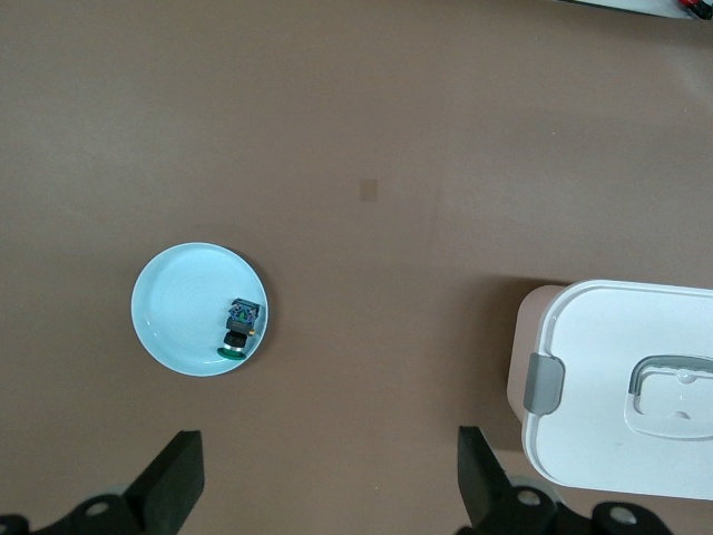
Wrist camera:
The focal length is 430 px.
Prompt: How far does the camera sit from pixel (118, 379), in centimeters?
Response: I'd estimate 60.7 cm.

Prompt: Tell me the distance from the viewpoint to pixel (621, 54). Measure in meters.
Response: Roughly 0.568 m from the viewpoint.

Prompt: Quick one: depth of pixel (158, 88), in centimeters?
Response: Roughly 56.0 cm.

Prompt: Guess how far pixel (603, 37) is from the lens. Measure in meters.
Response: It's about 0.565 m away.

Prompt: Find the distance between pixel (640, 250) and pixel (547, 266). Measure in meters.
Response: About 0.133 m, straight-line.

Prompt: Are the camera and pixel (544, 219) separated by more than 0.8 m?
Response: No

